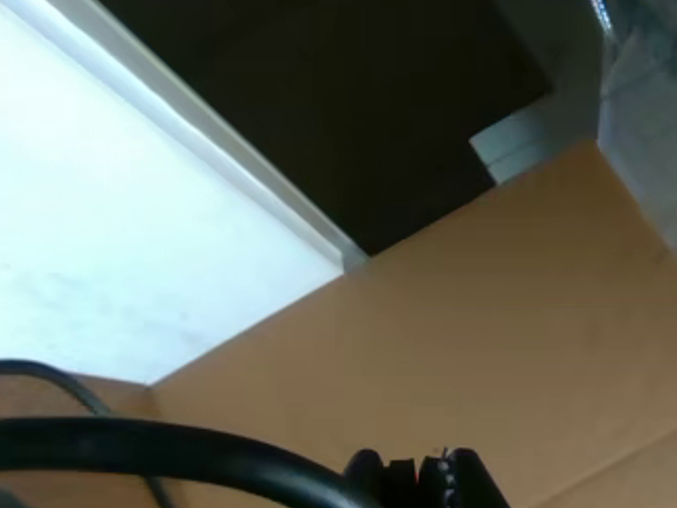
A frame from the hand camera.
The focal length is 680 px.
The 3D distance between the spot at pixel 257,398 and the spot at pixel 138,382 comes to 186 mm.
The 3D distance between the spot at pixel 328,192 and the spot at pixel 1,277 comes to 525 mm.
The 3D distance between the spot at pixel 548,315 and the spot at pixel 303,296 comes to 362 mm.
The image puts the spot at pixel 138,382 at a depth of 1051 mm.
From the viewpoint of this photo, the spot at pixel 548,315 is 899 mm away.
